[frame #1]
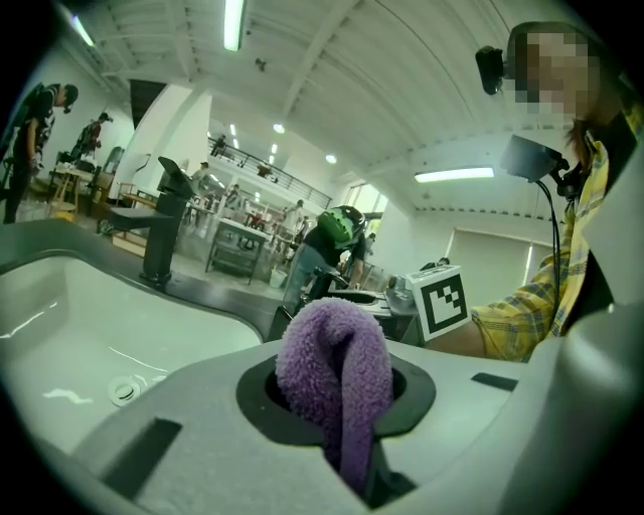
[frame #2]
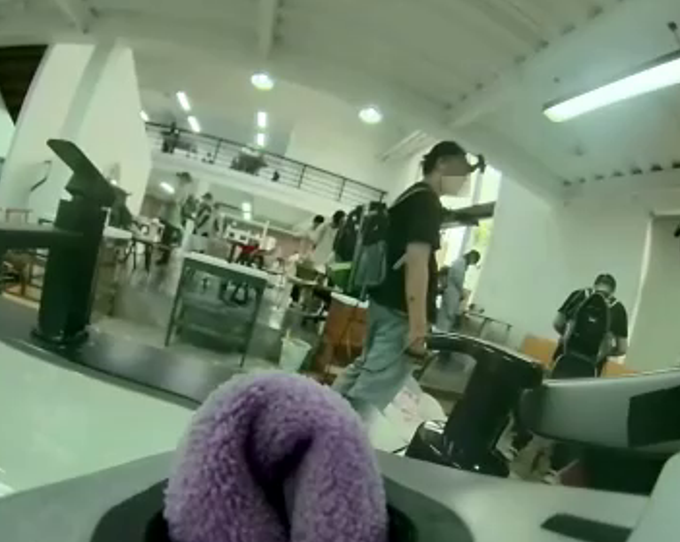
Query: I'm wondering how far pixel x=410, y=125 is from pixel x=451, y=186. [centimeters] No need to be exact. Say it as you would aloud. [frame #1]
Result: one hundred forty-nine centimetres
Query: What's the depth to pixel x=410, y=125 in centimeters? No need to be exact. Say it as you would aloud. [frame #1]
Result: one hundred fifty-three centimetres
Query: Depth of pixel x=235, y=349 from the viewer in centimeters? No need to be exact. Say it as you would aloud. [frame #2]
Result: two hundred forty-seven centimetres
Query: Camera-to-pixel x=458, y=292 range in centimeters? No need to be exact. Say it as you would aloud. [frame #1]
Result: fourteen centimetres
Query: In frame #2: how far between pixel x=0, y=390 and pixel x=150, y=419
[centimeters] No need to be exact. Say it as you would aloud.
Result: thirteen centimetres
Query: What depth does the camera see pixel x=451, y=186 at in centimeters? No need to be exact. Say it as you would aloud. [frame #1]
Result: two hundred twenty-seven centimetres
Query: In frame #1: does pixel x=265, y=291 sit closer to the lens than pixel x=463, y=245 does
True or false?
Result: true
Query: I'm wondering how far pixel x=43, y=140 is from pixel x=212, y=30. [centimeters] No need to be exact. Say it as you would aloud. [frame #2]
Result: two hundred twenty-five centimetres
